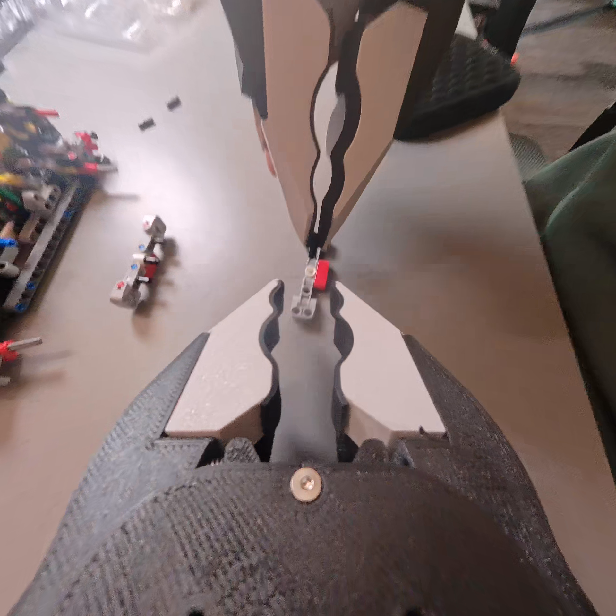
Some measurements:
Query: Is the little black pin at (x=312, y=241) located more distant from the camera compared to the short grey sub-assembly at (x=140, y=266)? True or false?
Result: false
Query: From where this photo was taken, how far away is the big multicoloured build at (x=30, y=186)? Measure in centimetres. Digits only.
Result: 19.5
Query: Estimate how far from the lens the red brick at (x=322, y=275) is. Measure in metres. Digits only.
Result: 0.182
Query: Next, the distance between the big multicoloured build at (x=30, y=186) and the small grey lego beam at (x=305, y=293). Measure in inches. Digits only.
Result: 8.8
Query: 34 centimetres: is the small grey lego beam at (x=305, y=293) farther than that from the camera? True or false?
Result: false
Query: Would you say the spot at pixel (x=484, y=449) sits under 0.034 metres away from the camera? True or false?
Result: false
